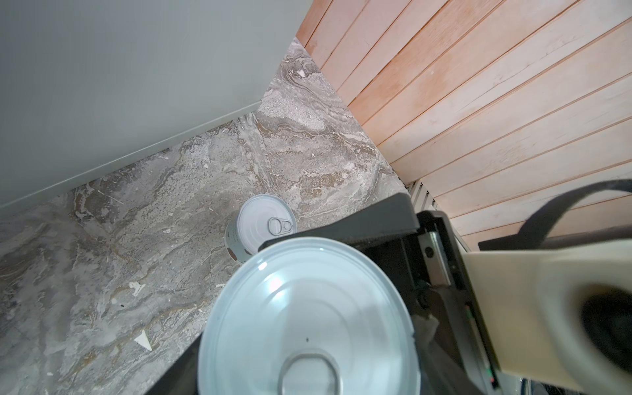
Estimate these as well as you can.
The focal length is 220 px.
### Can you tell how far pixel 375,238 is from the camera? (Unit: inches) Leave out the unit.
4.5

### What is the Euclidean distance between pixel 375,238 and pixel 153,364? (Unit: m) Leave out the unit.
0.098

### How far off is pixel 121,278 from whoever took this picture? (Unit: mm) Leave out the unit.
222

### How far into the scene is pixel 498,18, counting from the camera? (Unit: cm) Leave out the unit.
40.3

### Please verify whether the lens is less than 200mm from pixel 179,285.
No.

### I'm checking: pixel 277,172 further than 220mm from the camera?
Yes.

